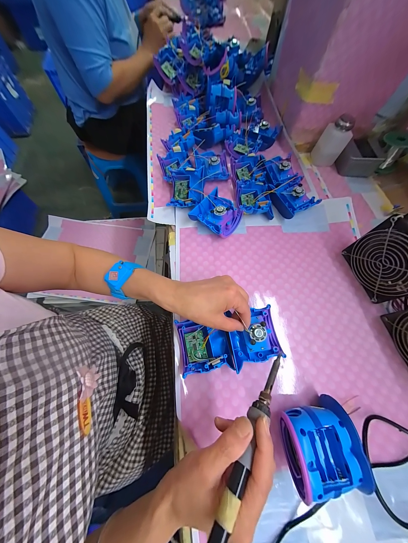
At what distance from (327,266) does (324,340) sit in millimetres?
151

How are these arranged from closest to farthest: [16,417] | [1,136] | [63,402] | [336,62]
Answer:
1. [16,417]
2. [63,402]
3. [336,62]
4. [1,136]

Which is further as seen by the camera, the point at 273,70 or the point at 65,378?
the point at 273,70

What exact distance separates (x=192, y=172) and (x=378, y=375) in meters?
0.503

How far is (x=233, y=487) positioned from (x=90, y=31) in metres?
1.027

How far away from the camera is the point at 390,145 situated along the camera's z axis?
45.5 cm

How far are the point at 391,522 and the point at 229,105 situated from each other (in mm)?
852

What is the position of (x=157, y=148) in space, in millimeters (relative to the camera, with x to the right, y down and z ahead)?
(-129, -341, 494)

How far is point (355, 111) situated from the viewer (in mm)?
445

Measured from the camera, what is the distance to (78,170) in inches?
55.75

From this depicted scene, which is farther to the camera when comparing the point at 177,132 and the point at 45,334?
the point at 177,132

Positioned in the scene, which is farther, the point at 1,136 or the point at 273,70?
the point at 1,136

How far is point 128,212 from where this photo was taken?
1196mm

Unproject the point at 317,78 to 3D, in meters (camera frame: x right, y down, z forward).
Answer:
(0.240, -0.409, 0.380)

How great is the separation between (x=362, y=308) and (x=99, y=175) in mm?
1278

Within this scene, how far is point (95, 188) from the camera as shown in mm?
1416

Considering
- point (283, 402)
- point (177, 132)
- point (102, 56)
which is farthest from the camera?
point (102, 56)

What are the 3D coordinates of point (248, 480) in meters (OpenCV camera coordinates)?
(0.038, 0.181, 0.153)

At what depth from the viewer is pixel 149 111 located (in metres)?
0.556

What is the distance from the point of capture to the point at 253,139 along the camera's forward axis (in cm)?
47.9

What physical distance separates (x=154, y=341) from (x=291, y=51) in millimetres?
923

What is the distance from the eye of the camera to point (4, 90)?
4.478ft

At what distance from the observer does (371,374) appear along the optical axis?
29.4 centimetres
